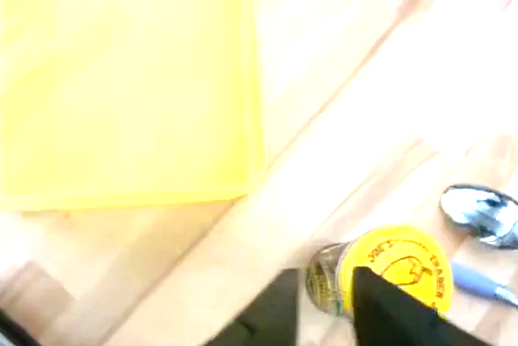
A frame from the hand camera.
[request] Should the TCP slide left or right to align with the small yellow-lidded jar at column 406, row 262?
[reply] Right.
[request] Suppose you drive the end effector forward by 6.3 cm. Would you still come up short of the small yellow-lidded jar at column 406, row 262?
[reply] No.
